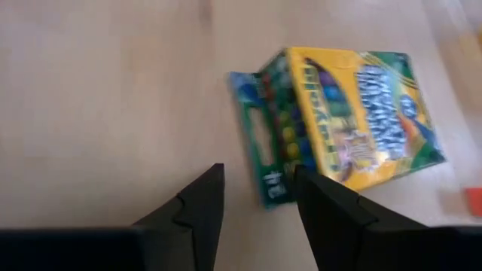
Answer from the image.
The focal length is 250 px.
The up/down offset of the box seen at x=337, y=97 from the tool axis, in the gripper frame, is 0.03 m up.
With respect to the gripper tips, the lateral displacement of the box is 0.03 m to the right.
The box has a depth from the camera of 0.11 m.
